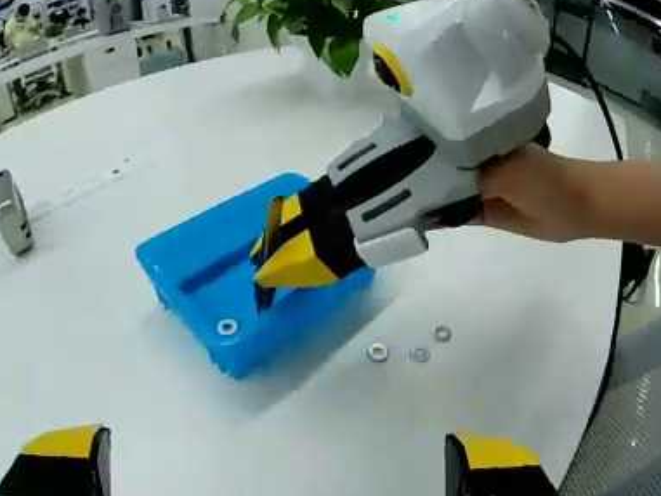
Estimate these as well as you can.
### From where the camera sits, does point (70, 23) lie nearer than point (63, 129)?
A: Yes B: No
B

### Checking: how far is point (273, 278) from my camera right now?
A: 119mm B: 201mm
B

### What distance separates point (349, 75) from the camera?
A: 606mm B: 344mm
A

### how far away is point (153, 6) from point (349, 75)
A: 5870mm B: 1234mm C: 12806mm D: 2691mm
D

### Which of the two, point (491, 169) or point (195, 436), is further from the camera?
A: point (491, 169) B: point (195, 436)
B

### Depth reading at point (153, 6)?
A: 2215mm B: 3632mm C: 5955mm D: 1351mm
A

